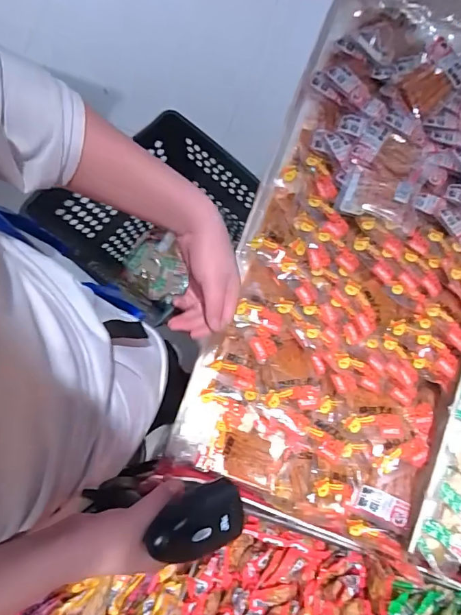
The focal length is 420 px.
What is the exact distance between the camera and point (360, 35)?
0.756m

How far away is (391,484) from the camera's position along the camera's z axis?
0.598 m

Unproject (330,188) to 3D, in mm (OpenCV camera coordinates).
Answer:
(163, -185, 699)

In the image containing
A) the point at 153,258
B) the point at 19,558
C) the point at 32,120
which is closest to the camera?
the point at 19,558

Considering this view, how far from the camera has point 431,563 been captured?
534mm

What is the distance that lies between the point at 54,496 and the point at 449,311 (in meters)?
0.582

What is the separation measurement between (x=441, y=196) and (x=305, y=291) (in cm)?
28.0

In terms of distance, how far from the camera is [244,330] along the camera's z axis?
0.669 meters

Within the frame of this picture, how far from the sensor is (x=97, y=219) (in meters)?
1.216

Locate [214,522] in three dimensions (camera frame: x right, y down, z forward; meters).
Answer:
(-0.014, 0.198, 0.365)

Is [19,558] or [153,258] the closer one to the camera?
[19,558]

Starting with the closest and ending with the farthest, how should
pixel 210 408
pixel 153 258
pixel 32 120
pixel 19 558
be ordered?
pixel 19 558, pixel 32 120, pixel 210 408, pixel 153 258

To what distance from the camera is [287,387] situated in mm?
624

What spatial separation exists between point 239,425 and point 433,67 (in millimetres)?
655

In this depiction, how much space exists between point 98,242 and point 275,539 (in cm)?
101.4

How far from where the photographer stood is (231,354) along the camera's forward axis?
667 millimetres

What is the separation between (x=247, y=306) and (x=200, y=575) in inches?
15.27

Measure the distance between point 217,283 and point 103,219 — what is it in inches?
33.32

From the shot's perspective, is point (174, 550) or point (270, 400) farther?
point (270, 400)

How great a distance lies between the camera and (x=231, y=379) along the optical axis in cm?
67.0

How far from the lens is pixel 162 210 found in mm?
479

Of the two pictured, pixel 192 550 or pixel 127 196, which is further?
pixel 127 196

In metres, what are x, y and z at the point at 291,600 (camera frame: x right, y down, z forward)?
(0.082, 0.393, 0.515)
